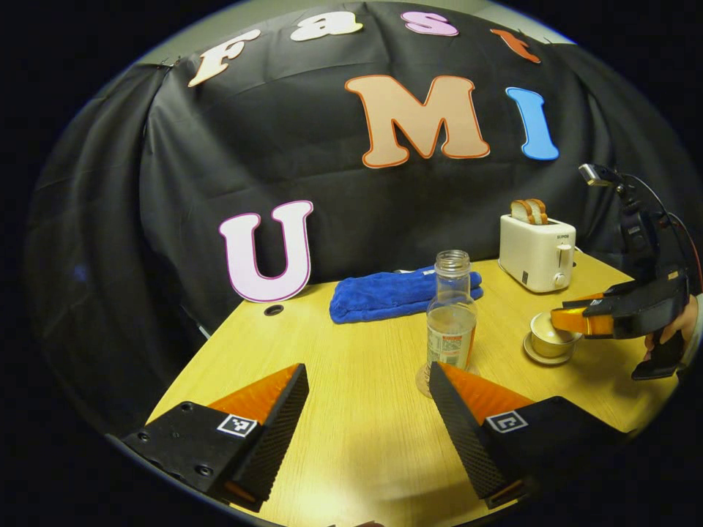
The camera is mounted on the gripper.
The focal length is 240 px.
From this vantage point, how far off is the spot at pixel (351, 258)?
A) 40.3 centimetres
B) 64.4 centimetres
B) 64.4 centimetres
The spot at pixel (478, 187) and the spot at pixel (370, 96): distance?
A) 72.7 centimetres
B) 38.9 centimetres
B) 38.9 centimetres
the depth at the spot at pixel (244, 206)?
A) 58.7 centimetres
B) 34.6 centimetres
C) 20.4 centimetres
A) 58.7 centimetres
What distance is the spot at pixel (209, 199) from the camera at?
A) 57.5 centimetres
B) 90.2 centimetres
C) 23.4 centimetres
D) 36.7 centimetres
A) 57.5 centimetres
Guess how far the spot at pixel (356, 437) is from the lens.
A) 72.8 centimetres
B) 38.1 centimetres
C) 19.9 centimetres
C) 19.9 centimetres
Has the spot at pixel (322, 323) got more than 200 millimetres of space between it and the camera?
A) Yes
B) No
A) Yes
